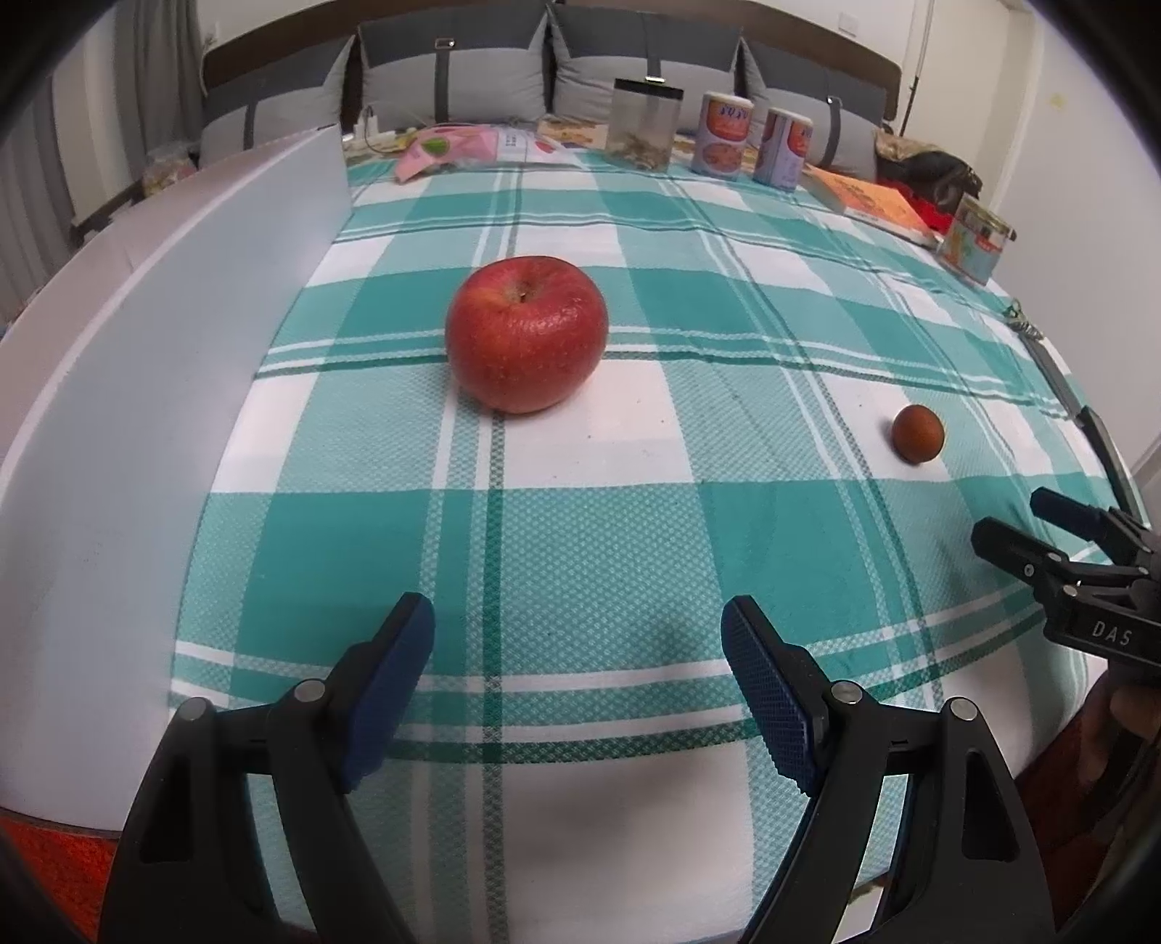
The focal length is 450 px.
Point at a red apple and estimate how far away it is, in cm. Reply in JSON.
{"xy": [526, 329], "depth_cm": 15.5}
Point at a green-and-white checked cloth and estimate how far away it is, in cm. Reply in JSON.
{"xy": [578, 778], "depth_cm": 11.2}
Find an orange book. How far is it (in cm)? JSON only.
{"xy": [864, 201], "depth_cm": 45.5}
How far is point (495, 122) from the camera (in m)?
0.942
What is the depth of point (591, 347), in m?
0.169
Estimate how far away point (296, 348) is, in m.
0.217
